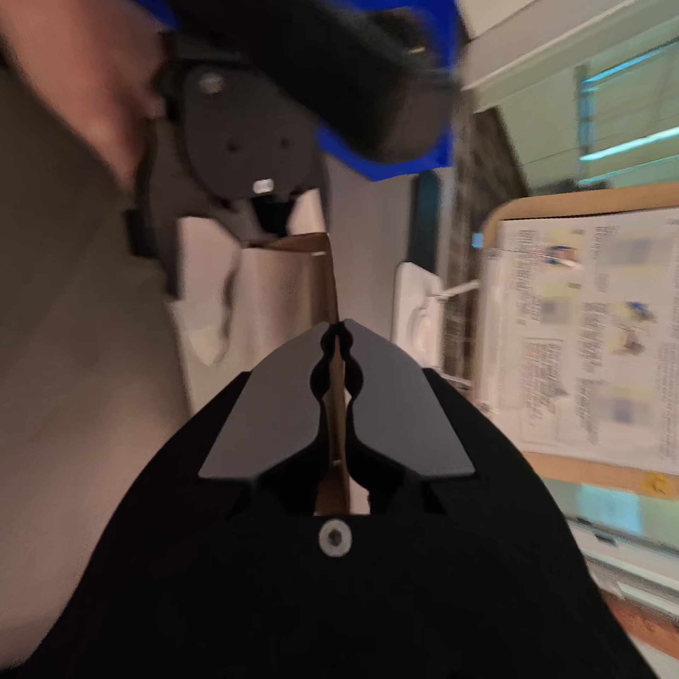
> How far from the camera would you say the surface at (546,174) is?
About 446 cm
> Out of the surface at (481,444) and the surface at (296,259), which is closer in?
The surface at (481,444)
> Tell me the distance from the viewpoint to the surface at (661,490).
About 31 cm
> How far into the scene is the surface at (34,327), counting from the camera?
About 16 cm
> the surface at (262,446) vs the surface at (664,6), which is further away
The surface at (664,6)
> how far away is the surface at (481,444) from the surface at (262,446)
About 5 cm
